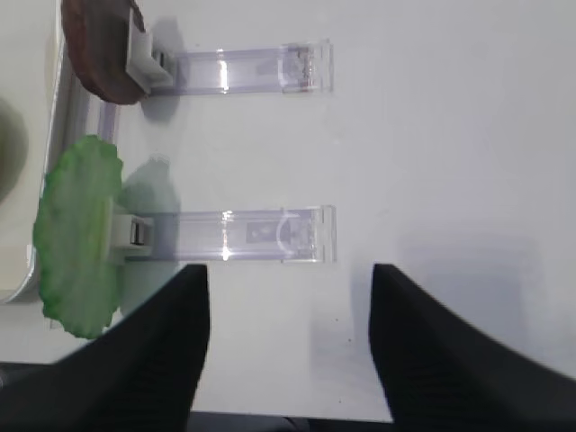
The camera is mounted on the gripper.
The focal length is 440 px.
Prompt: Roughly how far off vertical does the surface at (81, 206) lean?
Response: around 1°

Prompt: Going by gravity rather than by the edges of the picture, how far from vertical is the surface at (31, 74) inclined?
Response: around 90°

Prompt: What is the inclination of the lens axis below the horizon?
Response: around 78°

